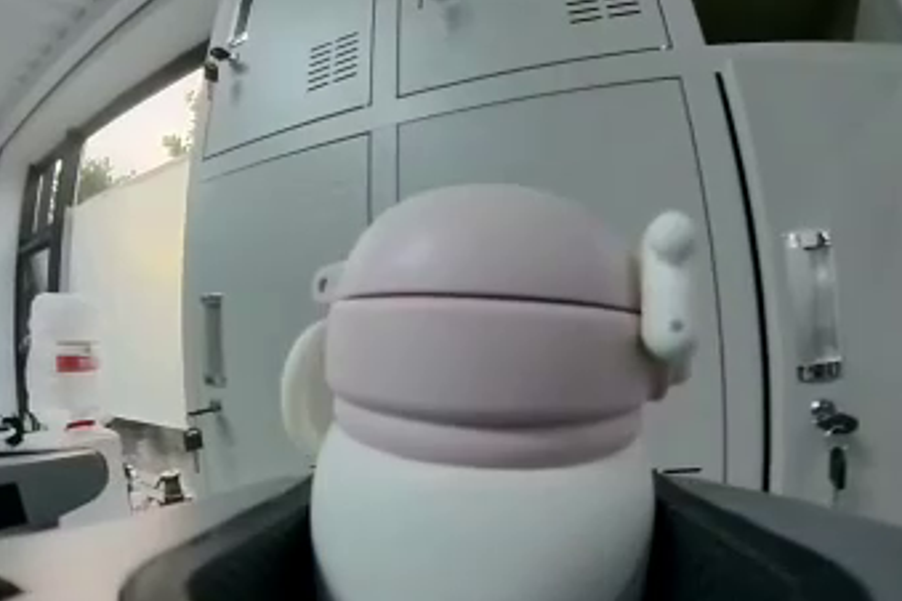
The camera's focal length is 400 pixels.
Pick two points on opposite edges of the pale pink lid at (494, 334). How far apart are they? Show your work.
Actual size ≈ 4.1 cm
Edges: (494, 187), (494, 466)
Apparent size = 466 − 187 = 279 px
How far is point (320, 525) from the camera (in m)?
0.06
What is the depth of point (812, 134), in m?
0.25
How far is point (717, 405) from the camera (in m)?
0.27
